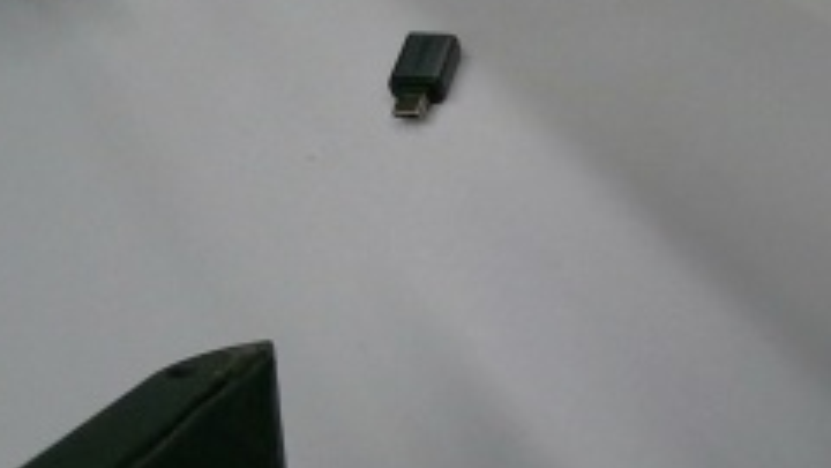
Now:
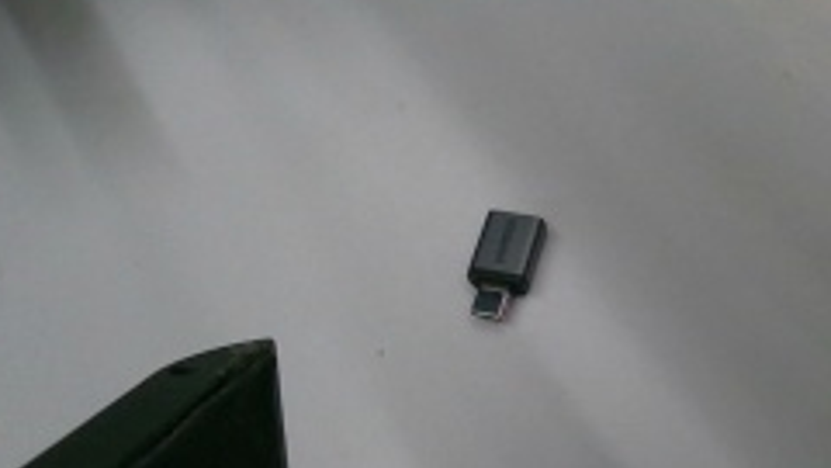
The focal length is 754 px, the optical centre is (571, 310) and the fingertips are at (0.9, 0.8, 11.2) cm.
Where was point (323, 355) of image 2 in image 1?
[258, 165]
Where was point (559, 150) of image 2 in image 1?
out of view
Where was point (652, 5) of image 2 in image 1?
out of view
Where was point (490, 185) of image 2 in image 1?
[409, 20]
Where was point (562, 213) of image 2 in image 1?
[474, 39]
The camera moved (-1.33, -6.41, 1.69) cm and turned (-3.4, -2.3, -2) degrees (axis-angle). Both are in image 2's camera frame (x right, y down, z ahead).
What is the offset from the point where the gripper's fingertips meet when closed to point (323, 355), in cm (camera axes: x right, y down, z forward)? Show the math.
In image 1: (258, 165)
Lens distortion: small
Corrected for the turn = (258, 165) rotated by (3.4, 2.3, 2) degrees = (295, 110)
Disparity in y = 110 - 355 = -245 px
Pixels from centre = 110 - 310 = -200 px
Depth = (focal length · move down - pixels from centre · move ahead) / disparity = (754 · (-6.41) - (-200) · 1.69) / (-245) = (-4833.14 - (-338)) / (-245) = -4495.14 / (-245) = 18.3 cm
Right of the camera = (x - centre x) · depth / focal length = (323 - 571) · 18.3 / 754 = -6.0 cm
Down from the camera = (y - centre y) · depth / focal length = (355 - 310) · 18.3 / 754 = 1.1 cm
Offset = (right, down, depth) - fingertips = (-6.0, 1.1, 18.3) - (0.9, 0.8, 11.2) = (-6.9, 0.3, 7.1) cm
Between the fingers? no
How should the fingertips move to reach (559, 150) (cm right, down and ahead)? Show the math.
In image 1: out of view, so can't triangulate
Depth by eye ≈ 19.7 cm
Right of the camera = (x - centre x) · depth / focal length = (559 - 571) · 19.7 / 754 = -0.3 cm
Down from the camera = (y - centre y) · depth / focal length = (150 - 310) · 19.7 / 754 = -4.2 cm
Offset = (right, down, depth) - fingertips = (-0.3, -4.2, 19.7) - (0.9, 0.8, 11.2) = (-1.2, -5.0, 8.5) cm
Between the fingers? no
